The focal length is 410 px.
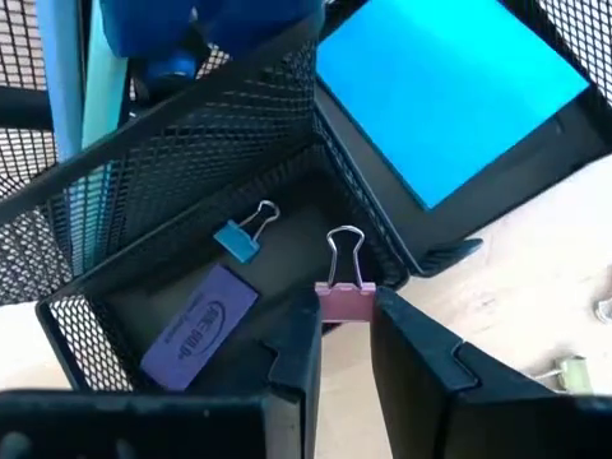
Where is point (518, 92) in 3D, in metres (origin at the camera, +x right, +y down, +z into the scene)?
(0.079, -0.051, 0.156)

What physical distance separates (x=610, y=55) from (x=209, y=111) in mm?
171

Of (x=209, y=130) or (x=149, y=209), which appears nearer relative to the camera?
(x=209, y=130)

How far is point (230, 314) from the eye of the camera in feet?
0.49

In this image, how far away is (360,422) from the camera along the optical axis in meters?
0.15

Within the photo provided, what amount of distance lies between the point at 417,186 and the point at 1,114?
0.418 ft

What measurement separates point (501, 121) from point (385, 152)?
45 millimetres

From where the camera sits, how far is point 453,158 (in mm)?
154

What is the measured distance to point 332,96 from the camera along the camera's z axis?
0.520ft

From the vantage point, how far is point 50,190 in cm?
6.4

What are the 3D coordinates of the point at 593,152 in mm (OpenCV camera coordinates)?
(111, -30, 161)

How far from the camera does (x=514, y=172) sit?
0.519ft

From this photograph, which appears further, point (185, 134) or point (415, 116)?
point (415, 116)

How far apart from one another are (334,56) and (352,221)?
0.204 ft

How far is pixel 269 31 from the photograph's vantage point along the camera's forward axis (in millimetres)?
73

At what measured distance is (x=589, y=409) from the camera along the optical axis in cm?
3.5
